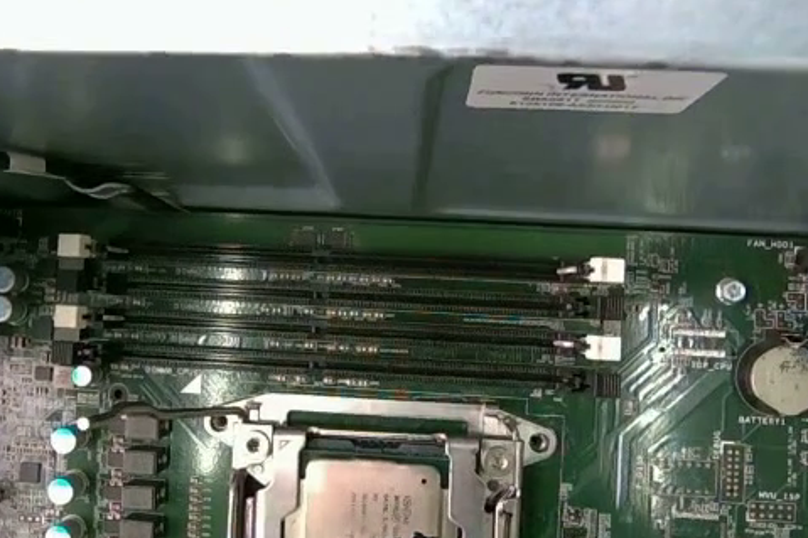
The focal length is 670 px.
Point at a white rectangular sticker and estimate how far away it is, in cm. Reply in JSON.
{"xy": [498, 85], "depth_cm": 8.8}
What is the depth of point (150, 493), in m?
0.194
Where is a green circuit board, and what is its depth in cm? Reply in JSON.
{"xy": [682, 491], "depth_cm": 19.0}
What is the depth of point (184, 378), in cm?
20.2
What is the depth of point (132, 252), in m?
0.203
